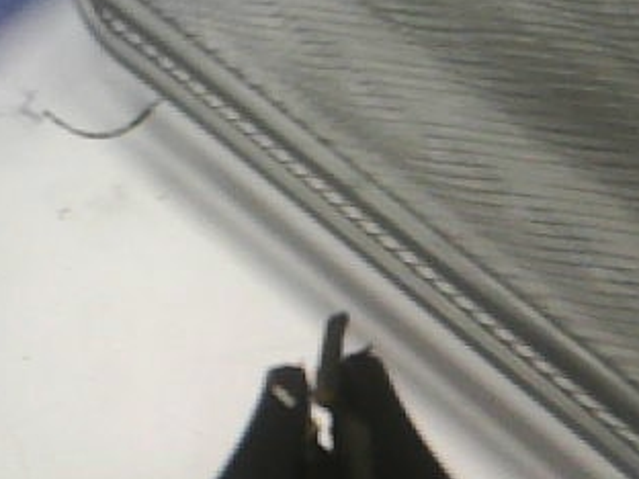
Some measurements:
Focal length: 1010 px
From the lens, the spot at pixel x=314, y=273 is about 28.4 cm away.
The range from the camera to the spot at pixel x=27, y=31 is 30.3 cm.
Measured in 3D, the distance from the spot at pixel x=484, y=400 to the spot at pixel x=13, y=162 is 14.9 cm.
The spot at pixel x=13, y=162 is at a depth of 29.1 cm.
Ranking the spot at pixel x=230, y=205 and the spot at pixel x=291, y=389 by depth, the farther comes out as the spot at pixel x=230, y=205.
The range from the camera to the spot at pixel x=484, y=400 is 27.5 cm.
